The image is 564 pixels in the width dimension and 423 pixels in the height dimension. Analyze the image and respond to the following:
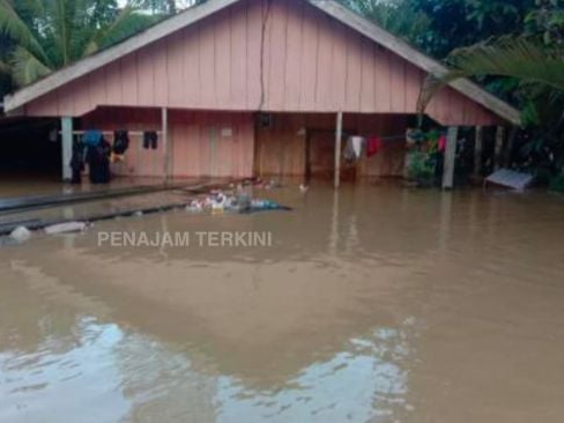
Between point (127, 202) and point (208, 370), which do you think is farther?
point (127, 202)

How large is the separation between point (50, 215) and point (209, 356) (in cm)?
575

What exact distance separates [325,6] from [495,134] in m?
6.10

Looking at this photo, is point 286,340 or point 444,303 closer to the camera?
point 286,340

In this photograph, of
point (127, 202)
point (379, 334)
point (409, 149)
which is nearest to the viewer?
point (379, 334)

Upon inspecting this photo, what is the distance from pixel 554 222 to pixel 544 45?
2.93 metres

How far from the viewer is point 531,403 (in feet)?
13.1

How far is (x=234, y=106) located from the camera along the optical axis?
43.1ft

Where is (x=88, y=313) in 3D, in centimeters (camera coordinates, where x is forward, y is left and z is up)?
(540, 166, -87)

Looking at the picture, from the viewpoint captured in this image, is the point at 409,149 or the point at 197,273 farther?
the point at 409,149

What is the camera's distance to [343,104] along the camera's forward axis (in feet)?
43.8

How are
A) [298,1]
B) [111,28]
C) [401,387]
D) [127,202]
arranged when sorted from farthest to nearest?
[111,28] → [298,1] → [127,202] → [401,387]

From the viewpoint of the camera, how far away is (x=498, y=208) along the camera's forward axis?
11.2 m

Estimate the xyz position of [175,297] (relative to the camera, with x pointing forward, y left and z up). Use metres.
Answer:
(5.89, 1.00, -0.80)

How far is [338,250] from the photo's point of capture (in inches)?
313

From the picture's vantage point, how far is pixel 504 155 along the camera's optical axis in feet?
50.4

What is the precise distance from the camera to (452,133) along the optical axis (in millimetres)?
13531

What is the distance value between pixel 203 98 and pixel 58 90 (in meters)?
2.92

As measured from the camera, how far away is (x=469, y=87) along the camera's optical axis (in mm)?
12706

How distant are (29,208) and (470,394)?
7.86 m

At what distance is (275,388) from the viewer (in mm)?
4109

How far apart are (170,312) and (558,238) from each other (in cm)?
575

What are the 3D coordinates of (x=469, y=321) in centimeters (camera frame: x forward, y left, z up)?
(539, -158, -93)
